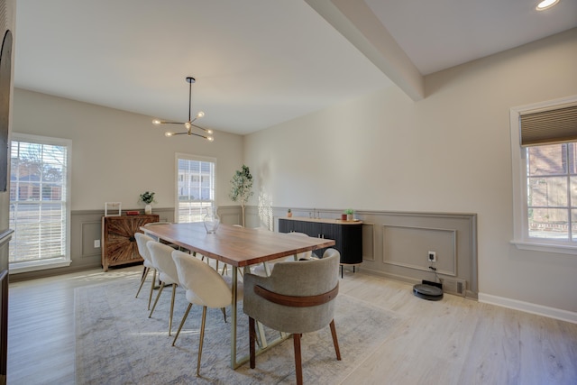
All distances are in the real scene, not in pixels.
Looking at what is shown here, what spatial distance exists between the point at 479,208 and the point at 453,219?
28 cm

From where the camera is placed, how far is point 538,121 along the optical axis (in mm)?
2465

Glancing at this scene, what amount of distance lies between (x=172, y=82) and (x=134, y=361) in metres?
3.21

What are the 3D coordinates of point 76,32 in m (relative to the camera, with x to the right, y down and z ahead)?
(-2.04, -1.54, 2.33)

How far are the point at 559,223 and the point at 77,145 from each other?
6.48 m

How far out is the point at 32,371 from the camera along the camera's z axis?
1.68 metres

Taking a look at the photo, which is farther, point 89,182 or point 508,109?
point 89,182

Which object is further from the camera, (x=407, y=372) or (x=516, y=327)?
(x=516, y=327)

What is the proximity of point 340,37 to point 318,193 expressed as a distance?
2.59 m

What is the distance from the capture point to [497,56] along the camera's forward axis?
2.70 metres

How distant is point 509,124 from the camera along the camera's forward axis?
2.61 metres

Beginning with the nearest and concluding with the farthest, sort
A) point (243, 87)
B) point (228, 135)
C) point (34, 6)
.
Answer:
point (34, 6) < point (243, 87) < point (228, 135)

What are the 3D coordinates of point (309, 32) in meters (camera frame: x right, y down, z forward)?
(0.21, -1.55, 2.35)

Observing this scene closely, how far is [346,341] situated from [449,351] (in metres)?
0.78

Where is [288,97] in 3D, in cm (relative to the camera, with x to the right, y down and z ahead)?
(1, -152, 389)

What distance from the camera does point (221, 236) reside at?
239 centimetres

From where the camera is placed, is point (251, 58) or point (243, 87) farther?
point (243, 87)

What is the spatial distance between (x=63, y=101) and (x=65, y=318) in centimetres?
341

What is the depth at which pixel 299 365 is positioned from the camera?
147cm

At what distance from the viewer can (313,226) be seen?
3.97 metres

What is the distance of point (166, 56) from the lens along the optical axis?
2.71 metres

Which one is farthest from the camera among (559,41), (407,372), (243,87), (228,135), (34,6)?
(228,135)

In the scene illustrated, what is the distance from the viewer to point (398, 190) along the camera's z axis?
136 inches
